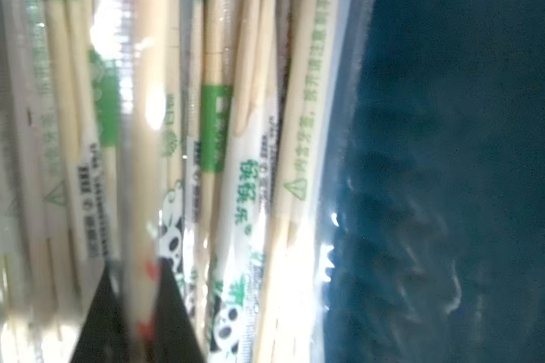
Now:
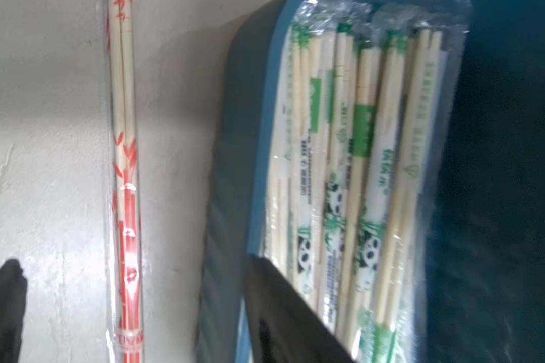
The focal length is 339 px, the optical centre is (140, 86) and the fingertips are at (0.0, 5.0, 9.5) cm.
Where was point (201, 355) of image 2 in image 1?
out of view
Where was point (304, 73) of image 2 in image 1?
[76, 41]
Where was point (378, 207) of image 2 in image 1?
[234, 258]
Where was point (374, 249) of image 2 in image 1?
[232, 322]
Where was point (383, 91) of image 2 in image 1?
[241, 57]
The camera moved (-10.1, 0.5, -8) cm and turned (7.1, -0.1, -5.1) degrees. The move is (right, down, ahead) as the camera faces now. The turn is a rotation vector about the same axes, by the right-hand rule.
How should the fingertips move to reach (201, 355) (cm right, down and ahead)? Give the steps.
Same point in image 1: out of view, so can't triangulate
Depth ≈ 17.1 cm
Right of the camera ≈ 3.1 cm
Down from the camera ≈ 12.8 cm
Offset = (right, down, depth) - fingertips = (3.1, 12.8, 17.1) - (0.0, 5.0, 9.5) = (3.1, 7.8, 7.6) cm
Would the fingertips close on that exact spot? no
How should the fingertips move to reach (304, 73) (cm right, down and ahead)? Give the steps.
Same point in image 1: (76, 41)
Lens distortion: small
Without the rotation = (76, 41) rotated by (-7.1, 0.1, 5.1) degrees = (80, 78)
Disparity in x = 80 - 304 = -224 px
Pixels from centre = 80 - 140 = -60 px
Depth = (focal length * move right - pixels from centre * move ahead) / disparity = (339 * (-10.1) - (-60) * (-8)) / (-224) = (-3423.9 - 480) / (-224) = -3903.9 / (-224) = 17.4 cm
Right of the camera = (x - centre x) * depth / focal length = (304 - 140) * 17.4 / 339 = 8.4 cm
Down from the camera = (y - centre y) * depth / focal length = (73 - 86) * 17.4 / 339 = -0.7 cm
Offset = (right, down, depth) - fingertips = (8.4, -0.7, 17.4) - (0.0, 5.0, 9.5) = (8.4, -5.7, 7.9) cm
Would the fingertips close on that exact spot? no
